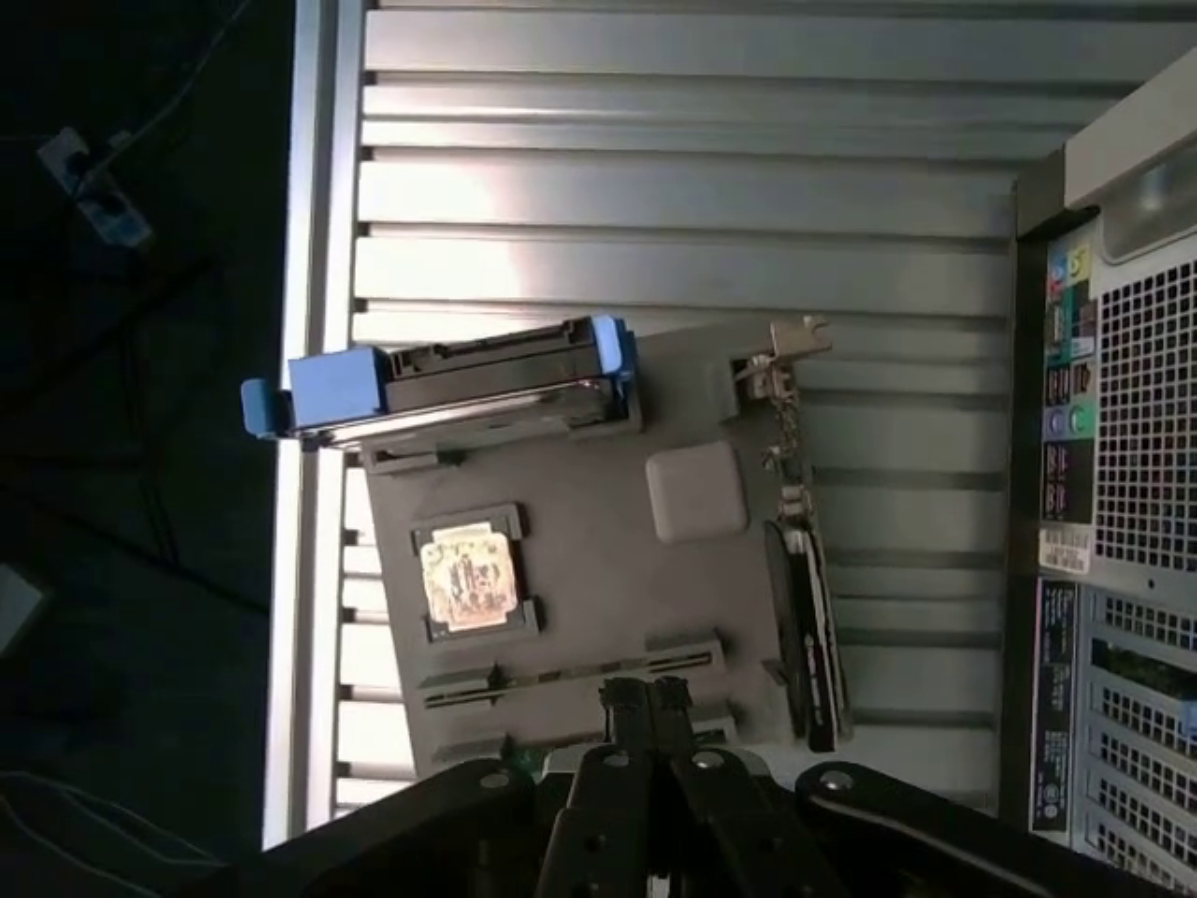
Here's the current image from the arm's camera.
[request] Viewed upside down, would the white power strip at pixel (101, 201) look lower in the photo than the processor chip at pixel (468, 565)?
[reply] yes
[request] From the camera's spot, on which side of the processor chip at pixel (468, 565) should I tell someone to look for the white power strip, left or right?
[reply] left
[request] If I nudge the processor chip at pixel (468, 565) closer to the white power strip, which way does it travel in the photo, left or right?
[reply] left
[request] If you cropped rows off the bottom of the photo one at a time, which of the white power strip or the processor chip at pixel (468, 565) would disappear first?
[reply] the processor chip
